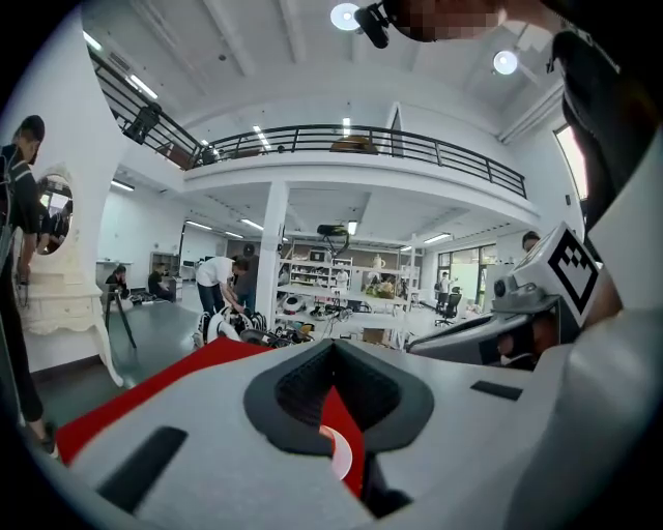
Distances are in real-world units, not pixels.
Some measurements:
Pixel (372,199) and pixel (277,245) are 2.0 m apart.
From the lens, pixel (337,204) is about 3.5 m away.
Relative to the camera, pixel (332,401) sits at a depth of 0.4 m.
The photo places pixel (472,282) at a depth of 4.2 m.
Going straight from pixel (428,223) to pixel (472,282) covers 2.7 m.
